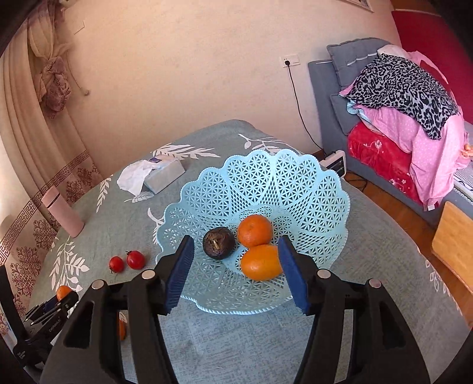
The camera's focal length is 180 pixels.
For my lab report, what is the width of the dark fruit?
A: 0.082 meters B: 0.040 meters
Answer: B
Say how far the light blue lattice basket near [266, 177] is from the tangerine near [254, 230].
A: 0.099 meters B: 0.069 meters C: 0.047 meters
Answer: A
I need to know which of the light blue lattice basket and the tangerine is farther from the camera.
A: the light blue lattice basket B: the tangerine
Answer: A
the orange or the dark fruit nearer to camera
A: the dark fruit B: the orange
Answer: B
